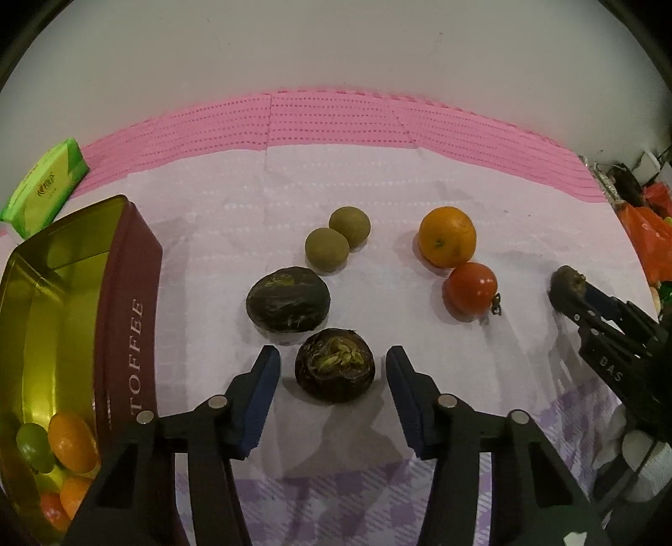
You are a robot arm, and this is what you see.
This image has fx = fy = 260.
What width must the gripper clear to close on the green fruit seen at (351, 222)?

25 mm

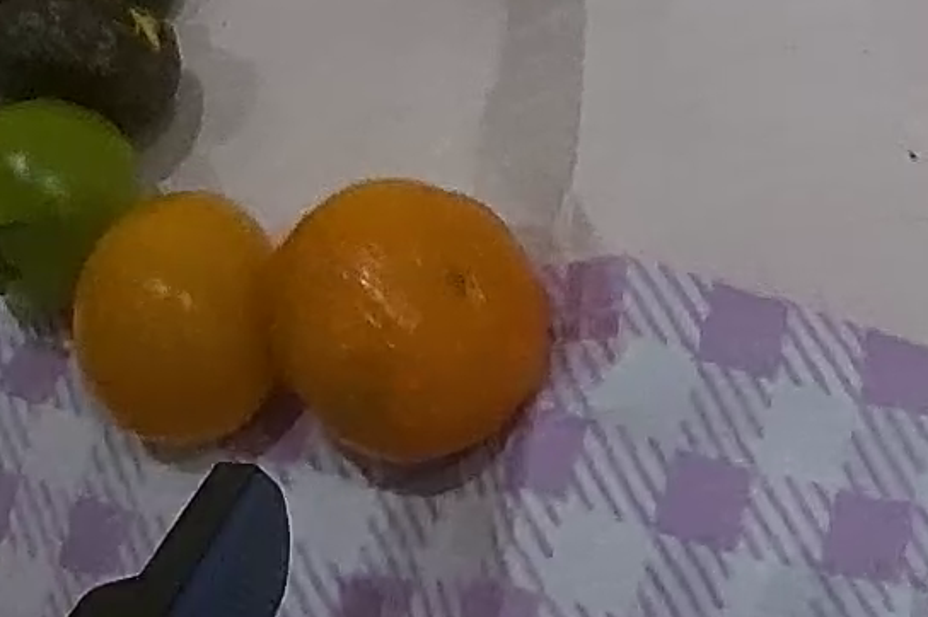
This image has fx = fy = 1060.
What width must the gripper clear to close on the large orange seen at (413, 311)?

38 mm

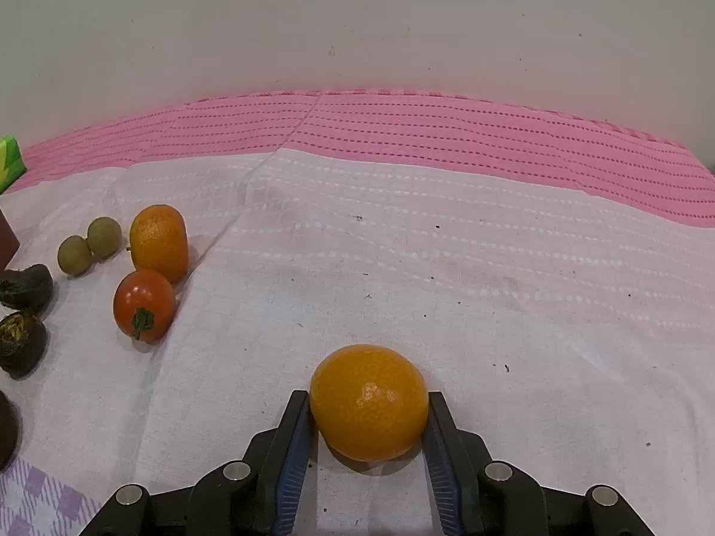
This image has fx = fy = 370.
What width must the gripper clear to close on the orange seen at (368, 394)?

35 mm

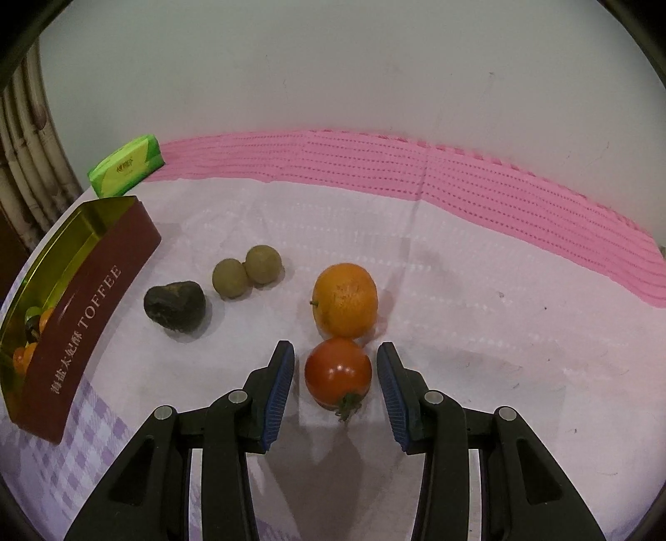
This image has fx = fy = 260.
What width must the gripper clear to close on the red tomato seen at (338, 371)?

30 mm

